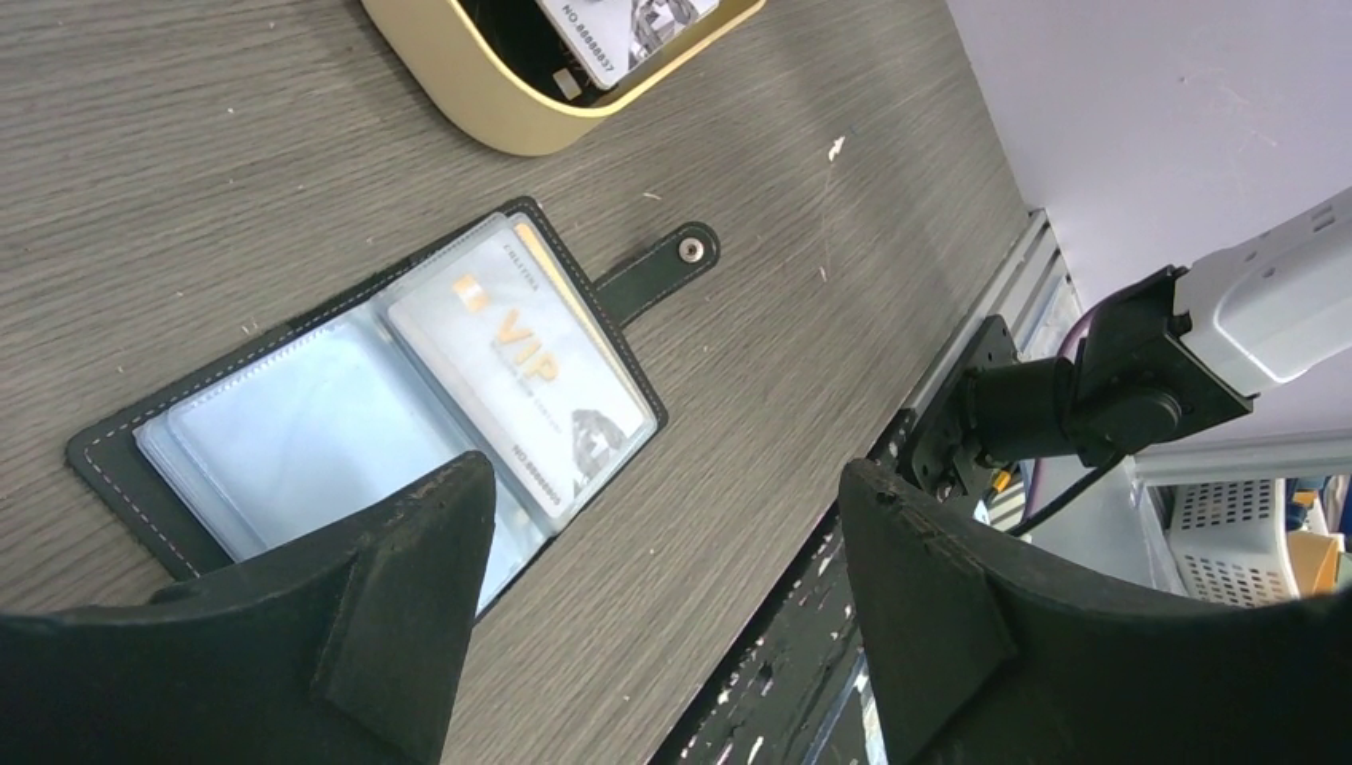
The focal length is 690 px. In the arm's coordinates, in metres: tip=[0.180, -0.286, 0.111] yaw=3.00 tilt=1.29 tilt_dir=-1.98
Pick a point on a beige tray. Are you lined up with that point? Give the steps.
Beige tray: pixel (499, 110)
Spot straight below the gripper: (461, 512)
Error right in the picture ≈ -0.017 m, ignoring height (the point only appears right of the landing spot because of the viewpoint)
Error up in the picture ≈ 0.123 m
Picture right, in the arm's axes = (cos(yaw), sin(yaw)) = (cos(3.00), sin(3.00)) = (-0.990, 0.141)
Picture up, in the arm's axes = (-sin(yaw), cos(yaw)) = (-0.141, -0.990)
Move = error right * picture right + error up * picture up = -0.017 * (-0.990, 0.141) + 0.123 * (-0.141, -0.990) = (-0.001, -0.124) m
Goal = tip + move = (0.180, -0.286) + (-0.001, -0.124) = (0.179, -0.410) m
Distance to move = sqrt((-0.001)^2 + (-0.124)^2) = 0.124 m
Lined up (within 0.02 m)? 0.124 >= 0.02, so no
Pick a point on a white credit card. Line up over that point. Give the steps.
White credit card: pixel (485, 311)
Spot straight below the gripper: (461, 512)
Error right in the picture ≈ -0.006 m, ignoring height (the point only appears right of the landing spot because of the viewpoint)
Error up in the picture ≈ 0.063 m
Picture right, in the arm's axes = (cos(yaw), sin(yaw)) = (cos(3.00), sin(3.00)) = (-0.990, 0.141)
Picture up, in the arm's axes = (-sin(yaw), cos(yaw)) = (-0.141, -0.990)
Move = error right * picture right + error up * picture up = -0.006 * (-0.990, 0.141) + 0.063 * (-0.141, -0.990) = (-0.003, -0.063) m
Goal = tip + move = (0.180, -0.286) + (-0.003, -0.063) = (0.177, -0.349) m
Distance to move = sqrt((-0.003)^2 + (-0.063)^2) = 0.063 m
Lined up to begin with (within 0.02 m)? 0.063 >= 0.02, so no
